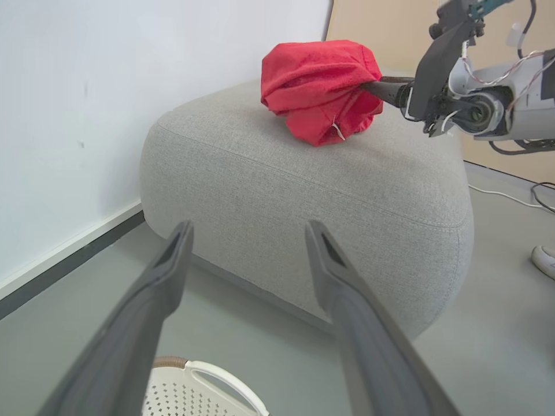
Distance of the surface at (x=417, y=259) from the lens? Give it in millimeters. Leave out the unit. 367
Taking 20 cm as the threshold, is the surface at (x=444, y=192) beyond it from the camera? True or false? true
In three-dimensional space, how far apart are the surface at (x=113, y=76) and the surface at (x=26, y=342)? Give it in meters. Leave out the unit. 0.490
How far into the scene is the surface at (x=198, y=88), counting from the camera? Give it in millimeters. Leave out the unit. 715
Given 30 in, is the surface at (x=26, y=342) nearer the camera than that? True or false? true
